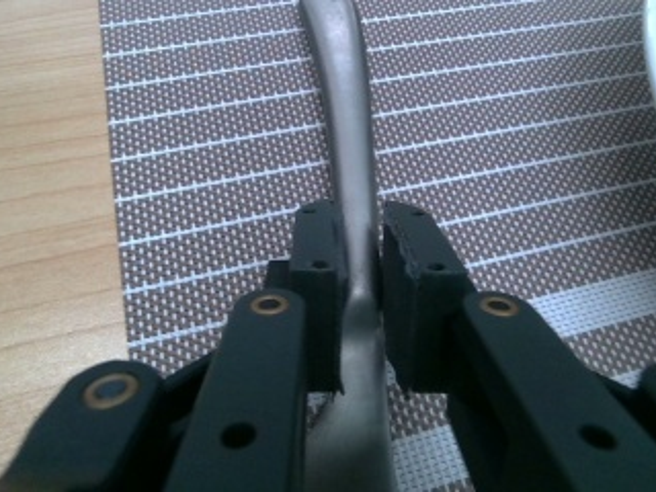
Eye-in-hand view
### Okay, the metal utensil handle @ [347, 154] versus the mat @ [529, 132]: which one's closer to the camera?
The metal utensil handle

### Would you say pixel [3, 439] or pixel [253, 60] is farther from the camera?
Pixel [253, 60]

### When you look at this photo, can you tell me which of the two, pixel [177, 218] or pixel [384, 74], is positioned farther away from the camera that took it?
Pixel [384, 74]

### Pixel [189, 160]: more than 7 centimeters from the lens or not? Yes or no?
Yes

